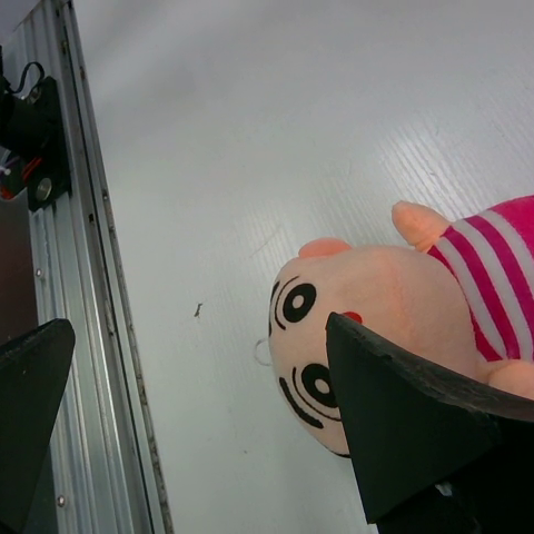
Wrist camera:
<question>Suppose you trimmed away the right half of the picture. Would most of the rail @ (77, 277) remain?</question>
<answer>Yes.</answer>
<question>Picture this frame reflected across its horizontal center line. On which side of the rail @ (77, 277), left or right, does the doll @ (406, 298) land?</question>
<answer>Right.</answer>
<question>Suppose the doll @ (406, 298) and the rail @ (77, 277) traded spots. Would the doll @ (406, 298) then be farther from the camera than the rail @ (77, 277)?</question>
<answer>Yes.</answer>
